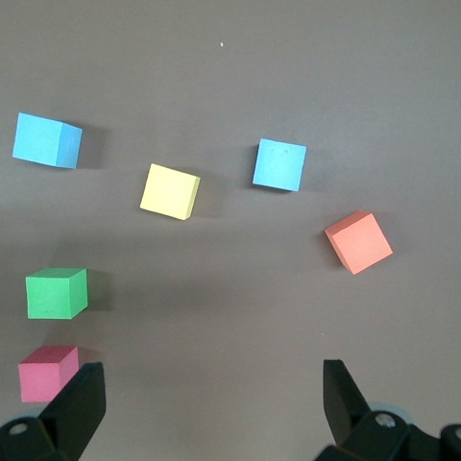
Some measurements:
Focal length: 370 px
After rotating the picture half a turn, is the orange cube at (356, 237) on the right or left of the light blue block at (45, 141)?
Left.
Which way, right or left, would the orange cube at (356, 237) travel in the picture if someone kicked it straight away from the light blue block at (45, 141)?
Right.
